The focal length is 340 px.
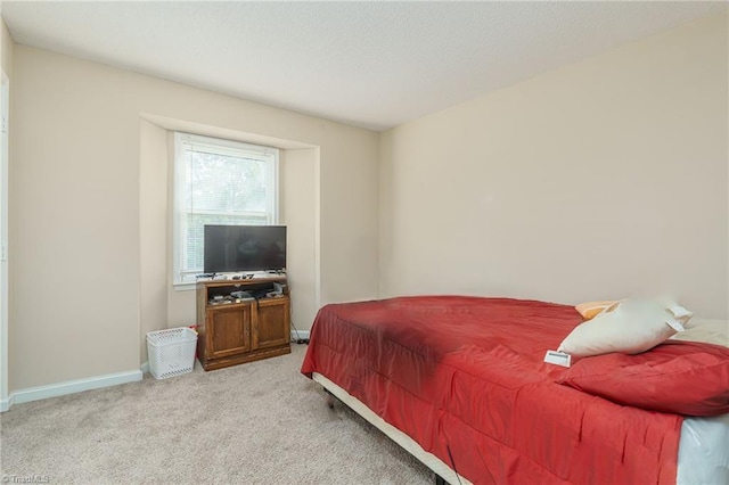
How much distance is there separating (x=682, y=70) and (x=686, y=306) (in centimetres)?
149

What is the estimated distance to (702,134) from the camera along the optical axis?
6.73 ft

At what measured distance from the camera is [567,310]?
7.77 feet

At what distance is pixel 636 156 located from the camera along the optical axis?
2.30 meters

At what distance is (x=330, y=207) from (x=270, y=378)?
6.53 ft

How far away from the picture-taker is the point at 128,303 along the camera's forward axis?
9.22ft

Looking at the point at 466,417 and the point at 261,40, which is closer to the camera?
the point at 466,417

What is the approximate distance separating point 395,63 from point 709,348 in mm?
2501

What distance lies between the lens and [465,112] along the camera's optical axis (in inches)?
133

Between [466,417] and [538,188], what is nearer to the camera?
[466,417]

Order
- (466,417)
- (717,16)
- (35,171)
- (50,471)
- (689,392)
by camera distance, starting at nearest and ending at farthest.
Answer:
1. (689,392)
2. (466,417)
3. (50,471)
4. (717,16)
5. (35,171)

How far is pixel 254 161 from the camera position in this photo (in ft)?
12.7

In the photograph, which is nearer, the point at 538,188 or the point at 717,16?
the point at 717,16

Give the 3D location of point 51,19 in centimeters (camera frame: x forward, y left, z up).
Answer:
(215, 201, 143)

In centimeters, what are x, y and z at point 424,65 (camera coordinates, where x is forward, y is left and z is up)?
(267, -48, 141)

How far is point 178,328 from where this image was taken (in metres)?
3.32

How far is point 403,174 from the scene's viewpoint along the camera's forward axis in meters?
4.08

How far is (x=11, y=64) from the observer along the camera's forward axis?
2.36 metres

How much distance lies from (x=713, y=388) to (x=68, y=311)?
3611 mm

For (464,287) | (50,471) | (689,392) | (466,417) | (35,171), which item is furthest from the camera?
(464,287)

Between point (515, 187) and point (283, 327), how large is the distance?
2.69m

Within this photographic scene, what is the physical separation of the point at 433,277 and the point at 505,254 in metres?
0.90

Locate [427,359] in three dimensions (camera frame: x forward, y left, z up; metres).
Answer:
(1.58, -0.30, -0.55)
